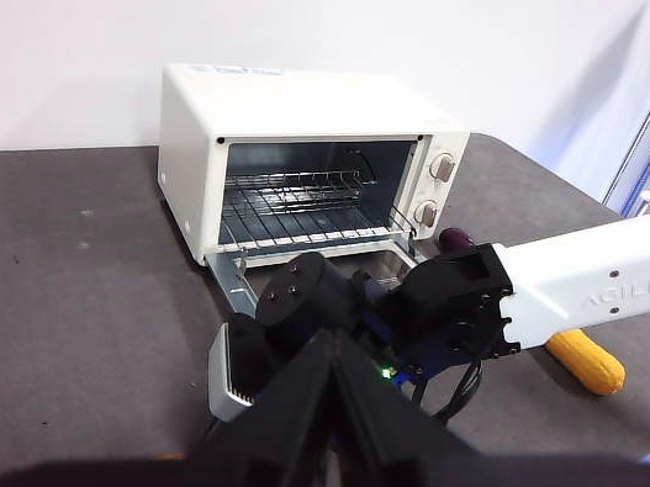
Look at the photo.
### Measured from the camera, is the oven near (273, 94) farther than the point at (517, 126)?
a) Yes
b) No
b) No

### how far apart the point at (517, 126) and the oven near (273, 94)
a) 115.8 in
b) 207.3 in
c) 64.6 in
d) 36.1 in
d) 36.1 in

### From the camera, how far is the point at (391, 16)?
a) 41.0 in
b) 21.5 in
a) 41.0 in

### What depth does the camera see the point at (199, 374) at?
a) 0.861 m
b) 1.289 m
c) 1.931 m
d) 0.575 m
d) 0.575 m

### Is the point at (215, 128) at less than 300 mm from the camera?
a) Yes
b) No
b) No

